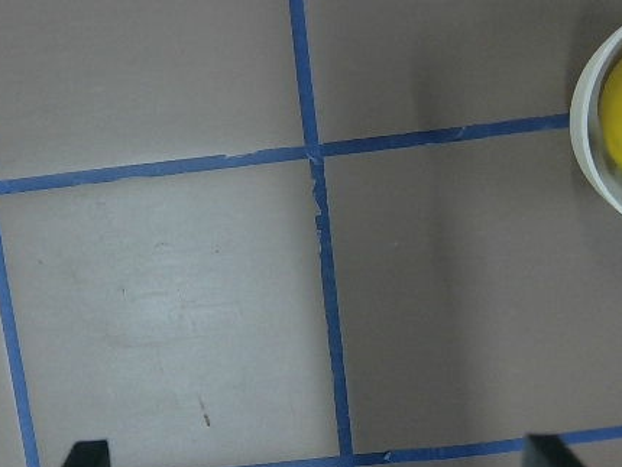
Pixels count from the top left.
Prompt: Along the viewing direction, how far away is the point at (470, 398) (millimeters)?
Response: It's about 519 millimeters away.

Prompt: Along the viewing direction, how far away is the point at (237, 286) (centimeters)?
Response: Depth: 49.3 centimeters.

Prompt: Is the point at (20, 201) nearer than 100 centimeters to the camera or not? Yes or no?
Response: yes

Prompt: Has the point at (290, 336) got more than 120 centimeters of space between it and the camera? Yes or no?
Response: no

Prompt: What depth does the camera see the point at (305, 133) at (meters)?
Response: The camera is 0.475 meters from the point at (305, 133).

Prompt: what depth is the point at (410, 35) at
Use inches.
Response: I'd estimate 18.3 inches.

